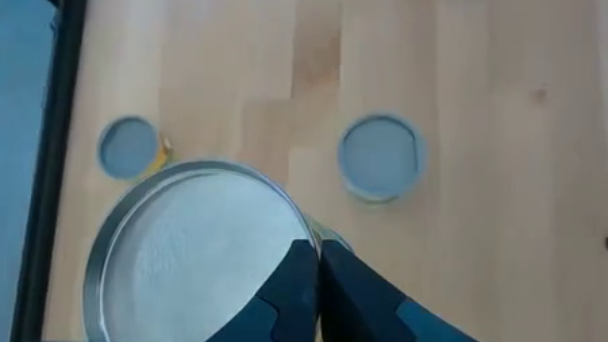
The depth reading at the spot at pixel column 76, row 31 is 48 centimeters.
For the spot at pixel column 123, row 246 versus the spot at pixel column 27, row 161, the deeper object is the spot at pixel column 27, row 161.
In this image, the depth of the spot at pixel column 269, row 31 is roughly 46 centimeters.
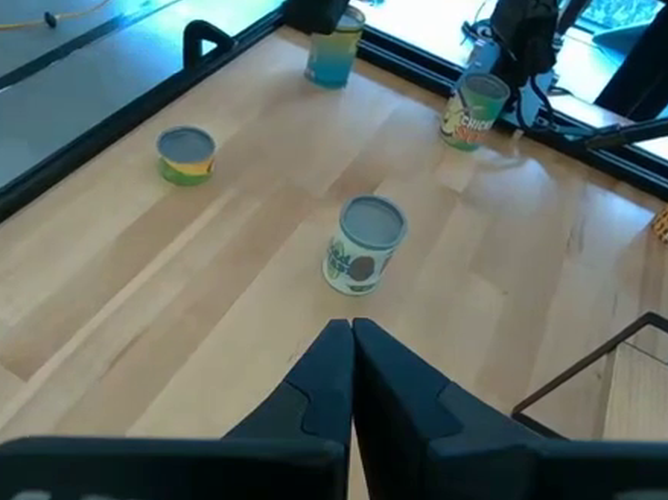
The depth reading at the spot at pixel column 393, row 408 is 7 centimeters.
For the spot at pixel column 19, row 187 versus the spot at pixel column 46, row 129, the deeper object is the spot at pixel column 46, row 129.
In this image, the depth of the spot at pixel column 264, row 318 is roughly 47 centimeters.
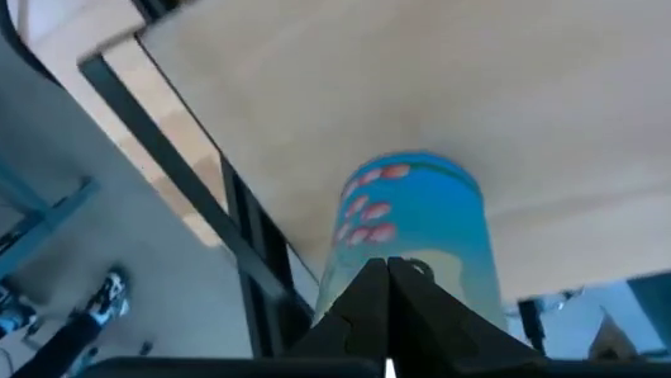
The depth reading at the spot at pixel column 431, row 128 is 17 centimeters.
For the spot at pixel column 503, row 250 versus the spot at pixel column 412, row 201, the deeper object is the spot at pixel column 503, row 250.
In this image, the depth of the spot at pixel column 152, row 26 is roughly 16 centimeters.
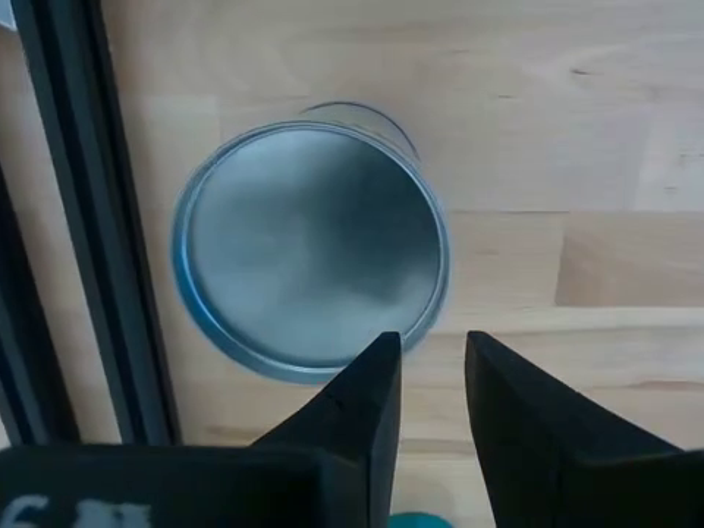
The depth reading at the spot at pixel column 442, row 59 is 19 centimeters.
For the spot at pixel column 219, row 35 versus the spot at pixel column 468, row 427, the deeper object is the spot at pixel column 468, row 427.
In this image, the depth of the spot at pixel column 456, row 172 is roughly 20 centimeters.
